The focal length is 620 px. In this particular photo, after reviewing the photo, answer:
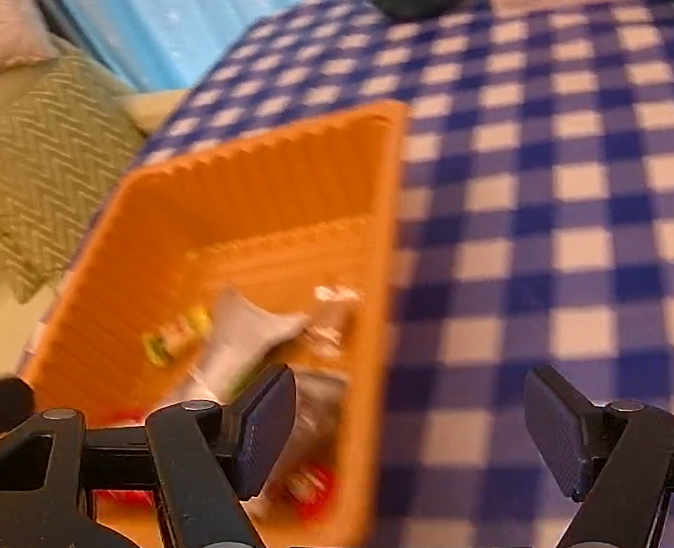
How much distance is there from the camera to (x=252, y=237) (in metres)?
0.44

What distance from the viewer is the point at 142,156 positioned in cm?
61.5

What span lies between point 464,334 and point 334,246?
4.67 inches

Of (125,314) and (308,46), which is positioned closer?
(125,314)

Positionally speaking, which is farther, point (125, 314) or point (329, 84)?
point (329, 84)

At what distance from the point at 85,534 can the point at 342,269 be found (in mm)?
321

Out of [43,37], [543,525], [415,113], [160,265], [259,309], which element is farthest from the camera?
[43,37]

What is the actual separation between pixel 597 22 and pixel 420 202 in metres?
0.24

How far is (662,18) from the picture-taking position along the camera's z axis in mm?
439

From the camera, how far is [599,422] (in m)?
0.09

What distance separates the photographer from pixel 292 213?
41.8 cm

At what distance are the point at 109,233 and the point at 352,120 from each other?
0.18 metres

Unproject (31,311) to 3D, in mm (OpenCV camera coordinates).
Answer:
(-629, 85, 1178)

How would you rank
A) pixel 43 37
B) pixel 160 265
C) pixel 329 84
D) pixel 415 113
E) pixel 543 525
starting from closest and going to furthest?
pixel 543 525, pixel 160 265, pixel 415 113, pixel 329 84, pixel 43 37

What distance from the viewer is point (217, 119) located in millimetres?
605

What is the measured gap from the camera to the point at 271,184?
16.15 inches

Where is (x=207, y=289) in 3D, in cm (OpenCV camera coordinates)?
(-8.8, 1.1, 41.9)

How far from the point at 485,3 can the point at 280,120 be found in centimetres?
24.0

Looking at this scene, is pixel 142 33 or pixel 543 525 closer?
pixel 543 525

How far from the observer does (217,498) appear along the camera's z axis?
2.86 inches

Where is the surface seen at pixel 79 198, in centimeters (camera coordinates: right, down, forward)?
(-52.6, -14.3, 118.9)

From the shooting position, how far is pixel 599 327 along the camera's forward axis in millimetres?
280

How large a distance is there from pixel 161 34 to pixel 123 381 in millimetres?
1115
